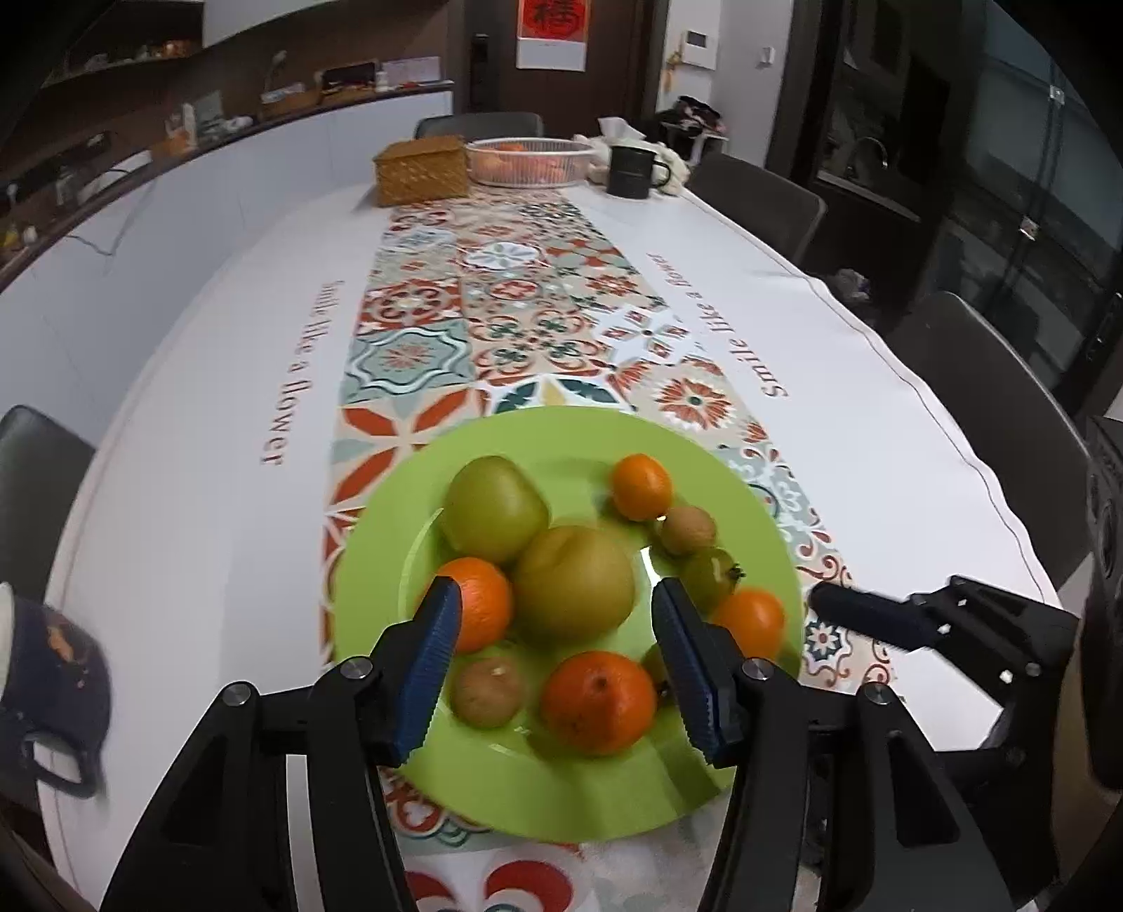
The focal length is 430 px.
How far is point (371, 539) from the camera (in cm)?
18.9
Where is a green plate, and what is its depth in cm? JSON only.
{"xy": [509, 780], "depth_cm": 13.3}
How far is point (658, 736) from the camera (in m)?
0.149
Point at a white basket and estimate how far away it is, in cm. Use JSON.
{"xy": [544, 163], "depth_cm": 62.3}
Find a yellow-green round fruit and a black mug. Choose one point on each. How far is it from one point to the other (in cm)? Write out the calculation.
Yellow-green round fruit: pixel (575, 584), depth ≈ 15.8 cm
Black mug: pixel (629, 172), depth ≈ 61.5 cm
Difference across the image ≈ 58.7 cm
Depth difference = 61.5 - 15.8 = 45.7 cm
Total distance = √(difference across the image² + depth difference²) = √(58.7² + 45.7²) = 74.4 cm
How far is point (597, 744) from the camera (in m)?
0.128
